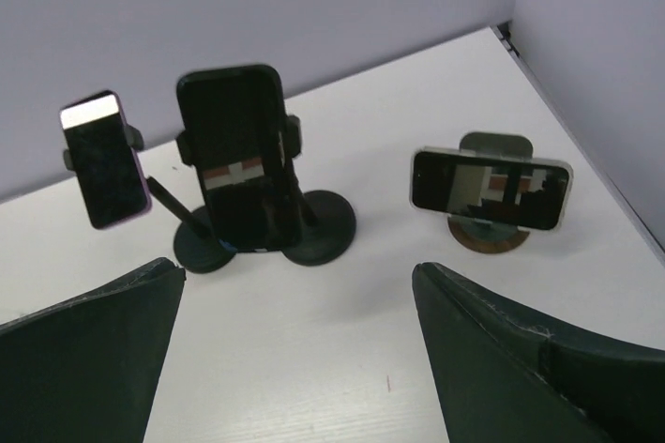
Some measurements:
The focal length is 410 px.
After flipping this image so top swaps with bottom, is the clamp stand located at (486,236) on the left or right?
right
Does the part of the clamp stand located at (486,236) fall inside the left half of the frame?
no
